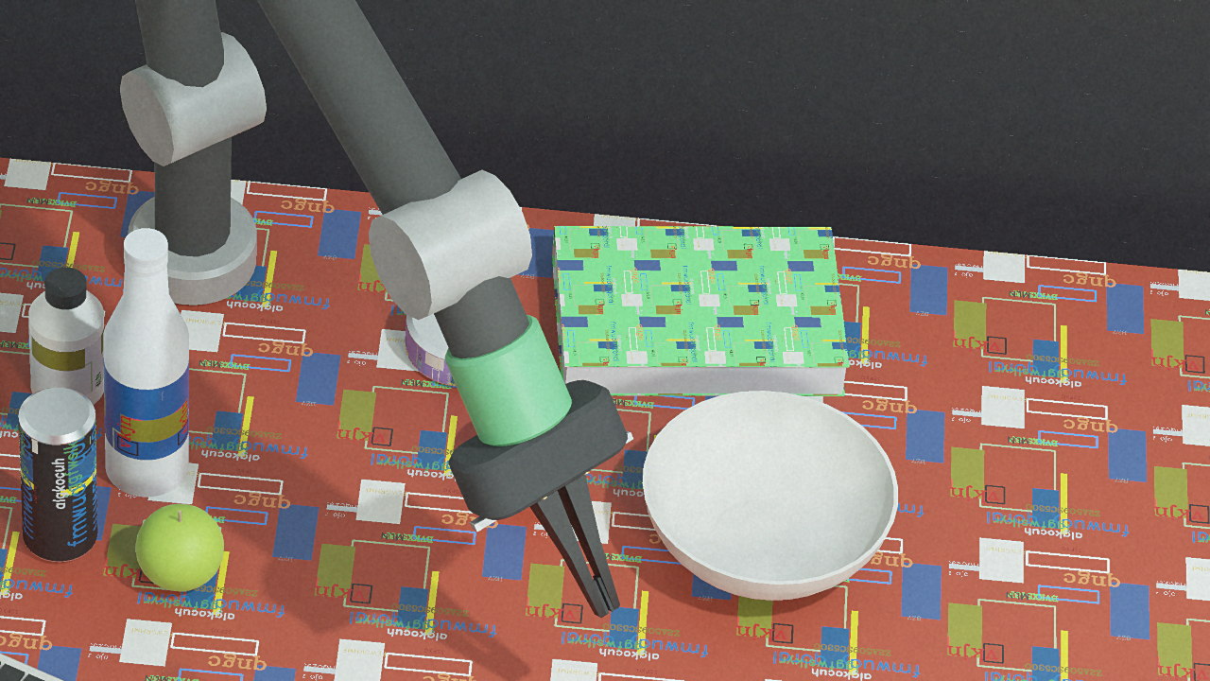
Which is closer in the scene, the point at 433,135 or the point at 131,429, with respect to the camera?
the point at 433,135

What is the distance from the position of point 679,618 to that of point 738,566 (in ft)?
0.21

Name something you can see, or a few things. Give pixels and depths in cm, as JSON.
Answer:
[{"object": "can", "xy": [58, 474], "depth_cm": 323.2}]

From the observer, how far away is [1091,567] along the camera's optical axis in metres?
3.37

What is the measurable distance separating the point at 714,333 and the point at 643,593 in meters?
0.23

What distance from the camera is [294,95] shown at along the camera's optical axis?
12.392ft

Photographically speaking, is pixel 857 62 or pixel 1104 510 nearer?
pixel 1104 510

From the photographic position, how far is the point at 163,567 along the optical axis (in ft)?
10.69

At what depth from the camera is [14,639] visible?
3255 mm

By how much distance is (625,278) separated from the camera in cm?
348.8

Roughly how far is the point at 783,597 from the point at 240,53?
559mm

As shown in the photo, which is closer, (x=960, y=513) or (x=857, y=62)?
(x=960, y=513)

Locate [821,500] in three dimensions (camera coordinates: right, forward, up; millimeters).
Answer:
(158, 3382, -116)

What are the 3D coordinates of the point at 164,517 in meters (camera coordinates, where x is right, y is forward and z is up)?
(-0.309, 3.267, -0.124)

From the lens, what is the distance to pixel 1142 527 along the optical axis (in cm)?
339.8

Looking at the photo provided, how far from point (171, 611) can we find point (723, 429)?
1.394 feet

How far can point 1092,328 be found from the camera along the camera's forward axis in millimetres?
3532

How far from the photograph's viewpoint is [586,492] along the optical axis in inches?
122.59
